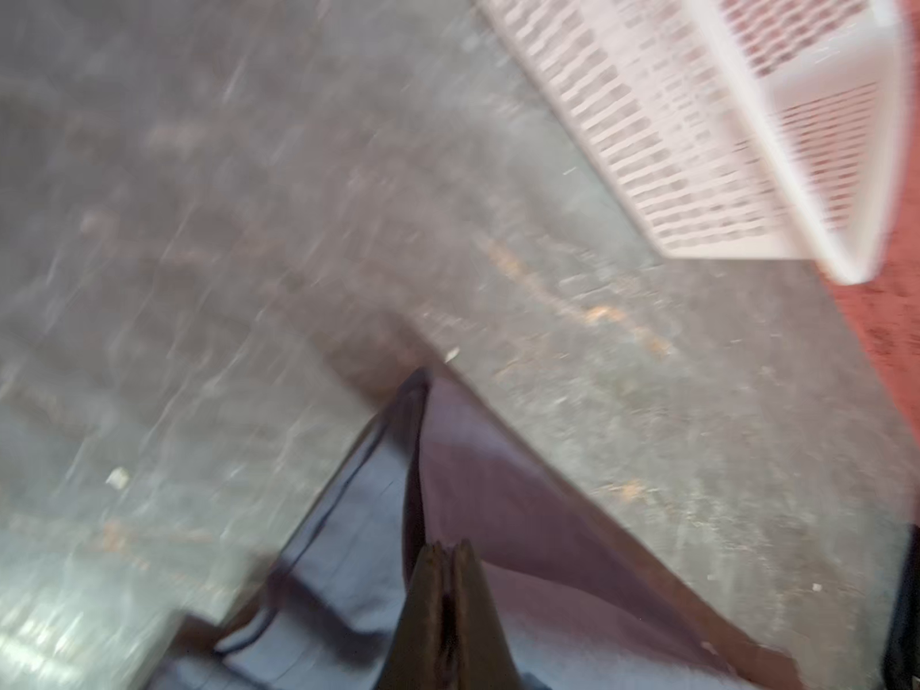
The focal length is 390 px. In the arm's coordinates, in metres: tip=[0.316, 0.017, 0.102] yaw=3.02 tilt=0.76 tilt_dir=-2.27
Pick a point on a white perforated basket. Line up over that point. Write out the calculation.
White perforated basket: at (733, 108)
Going straight down, the gripper lands at: (349, 491)
Gap right in the image ~ 0.147 m
Gap up in the image ~ 0.162 m
Image right, in the arm's axes = (cos(yaw), sin(yaw)) = (cos(3.02), sin(3.02)) = (-0.993, 0.121)
Image up, in the arm's axes = (-sin(yaw), cos(yaw)) = (-0.121, -0.993)
Move = gap right * image right + gap up * image up = 0.147 * (-0.993, 0.121) + 0.162 * (-0.121, -0.993) = (-0.166, -0.143) m
Goal = tip + move = (0.316, 0.017) + (-0.166, -0.143) = (0.150, -0.126) m
Distance to move = sqrt((-0.166)**2 + (-0.143)**2) = 0.219 m
Already lined up (within 0.02 m)? 0.219 >= 0.02, so no
